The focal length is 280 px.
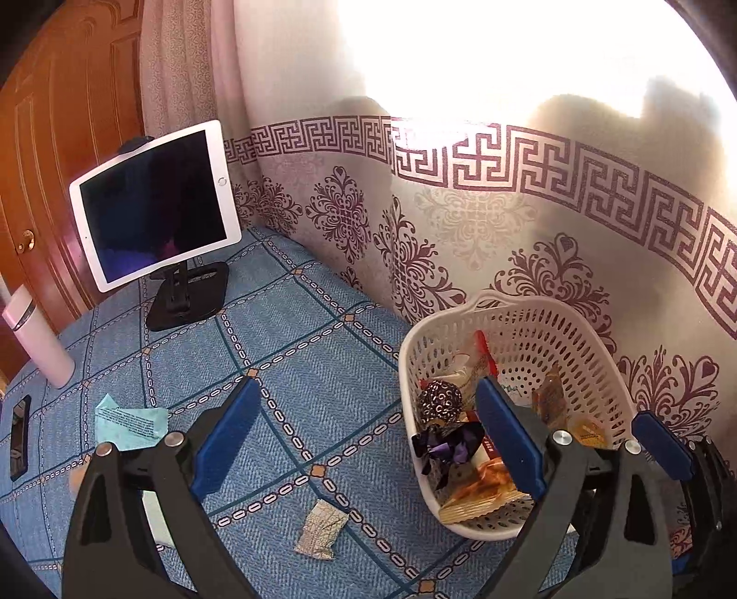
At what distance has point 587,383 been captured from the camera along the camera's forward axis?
0.17 m

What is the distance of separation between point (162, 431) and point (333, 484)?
16.6 centimetres

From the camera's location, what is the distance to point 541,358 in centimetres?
22.4

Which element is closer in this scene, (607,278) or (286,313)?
(607,278)

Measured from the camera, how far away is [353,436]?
22.1 cm

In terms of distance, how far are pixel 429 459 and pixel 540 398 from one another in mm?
95

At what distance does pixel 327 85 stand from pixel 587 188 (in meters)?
0.30

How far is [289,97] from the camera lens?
0.29 metres

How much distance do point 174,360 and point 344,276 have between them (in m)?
0.29

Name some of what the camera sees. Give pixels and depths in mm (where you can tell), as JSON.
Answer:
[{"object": "basket", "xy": [544, 322], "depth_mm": 214}, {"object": "bottle", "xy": [39, 336]}, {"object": "silver packet", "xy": [322, 529], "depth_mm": 147}, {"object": "teal packet", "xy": [129, 425]}]

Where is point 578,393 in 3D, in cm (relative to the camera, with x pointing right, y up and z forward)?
(17.9, -7.7, 18.0)

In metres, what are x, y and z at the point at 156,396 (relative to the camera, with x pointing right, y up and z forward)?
(-0.237, -0.107, 0.244)

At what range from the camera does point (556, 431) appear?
2.64 inches

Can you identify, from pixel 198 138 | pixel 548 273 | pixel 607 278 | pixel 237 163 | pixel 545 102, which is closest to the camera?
pixel 545 102

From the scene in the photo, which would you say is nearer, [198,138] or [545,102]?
[545,102]

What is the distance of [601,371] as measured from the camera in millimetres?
161

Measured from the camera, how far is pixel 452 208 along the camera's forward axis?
0.617ft

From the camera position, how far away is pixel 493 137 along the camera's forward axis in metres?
0.15
